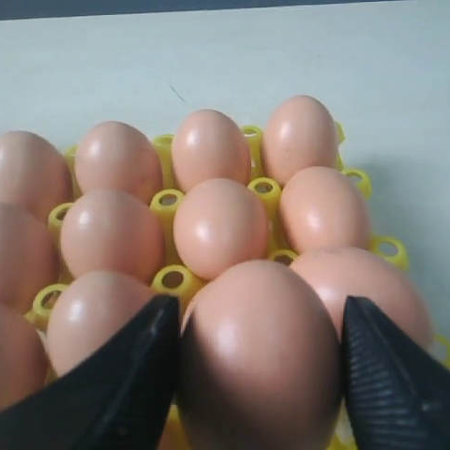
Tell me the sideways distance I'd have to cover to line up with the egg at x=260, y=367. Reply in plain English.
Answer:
That's 0.001 meters left.
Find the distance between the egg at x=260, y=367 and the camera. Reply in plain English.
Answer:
About 0.097 meters.
